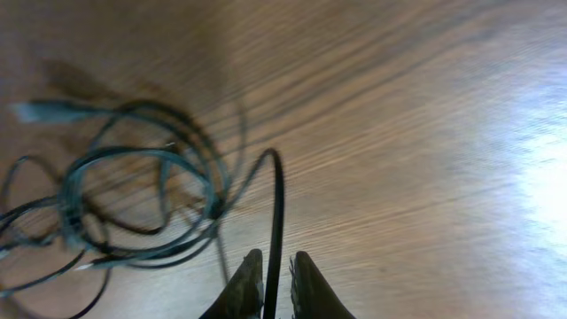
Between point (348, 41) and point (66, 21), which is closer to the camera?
point (348, 41)

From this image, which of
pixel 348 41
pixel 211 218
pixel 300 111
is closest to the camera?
pixel 348 41

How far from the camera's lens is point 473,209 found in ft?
0.50

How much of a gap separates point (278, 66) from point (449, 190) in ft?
0.36

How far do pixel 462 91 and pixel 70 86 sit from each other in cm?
23.0

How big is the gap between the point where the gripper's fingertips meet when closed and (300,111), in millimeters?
85

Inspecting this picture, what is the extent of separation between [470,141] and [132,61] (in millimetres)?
188

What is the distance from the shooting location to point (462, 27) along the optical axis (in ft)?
0.39

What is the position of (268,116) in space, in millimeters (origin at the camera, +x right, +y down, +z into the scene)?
(-7, -24, 160)

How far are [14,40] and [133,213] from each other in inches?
5.47

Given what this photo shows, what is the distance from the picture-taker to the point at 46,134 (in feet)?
0.70

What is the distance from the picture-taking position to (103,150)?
207 mm

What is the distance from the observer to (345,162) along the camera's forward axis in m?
0.16

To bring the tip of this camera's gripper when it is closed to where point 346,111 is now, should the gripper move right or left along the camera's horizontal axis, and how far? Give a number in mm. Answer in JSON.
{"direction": "right", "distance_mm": 34}

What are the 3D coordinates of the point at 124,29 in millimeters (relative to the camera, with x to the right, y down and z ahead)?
(-88, -73, 160)

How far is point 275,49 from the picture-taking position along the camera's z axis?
0.14 m

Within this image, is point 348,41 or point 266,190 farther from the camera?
point 266,190

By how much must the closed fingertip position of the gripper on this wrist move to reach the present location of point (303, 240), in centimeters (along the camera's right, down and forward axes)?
(1.5, 2.0, 10.0)

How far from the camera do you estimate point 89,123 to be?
0.651 ft

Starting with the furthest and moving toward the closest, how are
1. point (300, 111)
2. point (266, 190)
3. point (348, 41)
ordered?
point (266, 190) → point (300, 111) → point (348, 41)

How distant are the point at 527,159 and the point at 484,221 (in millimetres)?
40

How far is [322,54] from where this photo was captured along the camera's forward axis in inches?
5.47

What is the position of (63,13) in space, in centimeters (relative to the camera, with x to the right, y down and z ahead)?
(-12.7, -8.5, 16.6)

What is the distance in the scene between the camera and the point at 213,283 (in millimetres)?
242

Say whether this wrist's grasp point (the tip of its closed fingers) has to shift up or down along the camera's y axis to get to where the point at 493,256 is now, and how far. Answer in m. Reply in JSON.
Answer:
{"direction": "down", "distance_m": 0.021}

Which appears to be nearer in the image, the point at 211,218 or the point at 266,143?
the point at 266,143

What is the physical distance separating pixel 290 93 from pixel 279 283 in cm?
14.6
